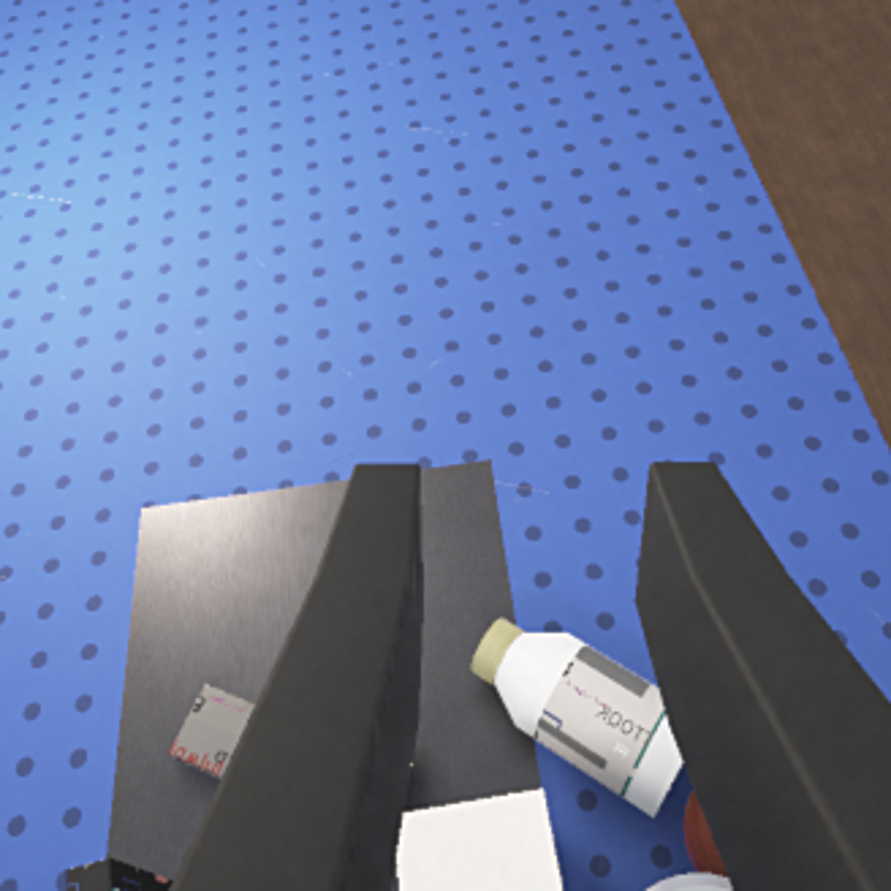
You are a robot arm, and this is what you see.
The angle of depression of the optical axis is 59 deg.
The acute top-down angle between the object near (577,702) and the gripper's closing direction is 34 deg.
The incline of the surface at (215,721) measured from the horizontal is 0 deg.
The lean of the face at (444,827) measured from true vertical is 90 deg.
